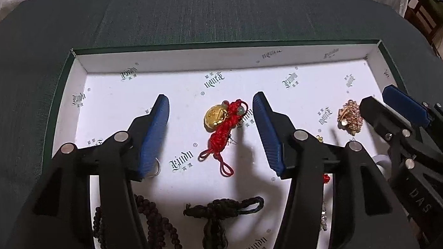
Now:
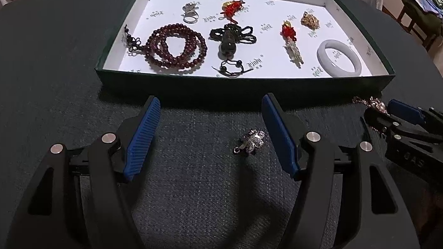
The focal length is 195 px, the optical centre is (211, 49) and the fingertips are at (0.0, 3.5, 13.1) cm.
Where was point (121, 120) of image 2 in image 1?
out of view
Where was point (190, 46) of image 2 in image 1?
[155, 241]
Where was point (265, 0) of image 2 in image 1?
[283, 75]
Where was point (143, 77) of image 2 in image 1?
out of view
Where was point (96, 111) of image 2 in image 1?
out of view
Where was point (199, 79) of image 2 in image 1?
out of view
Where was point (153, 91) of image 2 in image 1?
out of view
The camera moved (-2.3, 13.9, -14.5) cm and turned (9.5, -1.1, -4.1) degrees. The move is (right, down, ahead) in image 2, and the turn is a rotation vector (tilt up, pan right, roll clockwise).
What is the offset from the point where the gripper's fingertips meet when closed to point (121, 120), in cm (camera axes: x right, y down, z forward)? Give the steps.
Match in image 1: out of view, so can't triangulate
Depth ≈ 14.1 cm
Right of the camera ≈ -7.4 cm
Down from the camera ≈ 5.8 cm
From the fingertips = (right, down, depth) − fingertips = (-7.4, 5.8, 14.1) − (0.0, 3.5, 13.1) = (-7.4, 2.3, 1.0) cm
Between the fingers? no
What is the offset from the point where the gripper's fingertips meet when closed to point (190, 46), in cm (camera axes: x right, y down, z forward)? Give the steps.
Match in image 1: (155, 241)
Lens distortion: too large to triangulate
Depth ≈ 20.3 cm
Right of the camera = (x − centre x) × depth / focal length = (190 − 211) × 20.3 / 195 = -2.2 cm
Down from the camera = (y − centre y) × depth / focal length = (46 − 49) × 20.3 / 195 = -0.3 cm
From the fingertips = (right, down, depth) − fingertips = (-2.2, -0.3, 20.3) − (0.0, 3.5, 13.1) = (-2.2, -3.8, 7.2) cm
Between the fingers? no
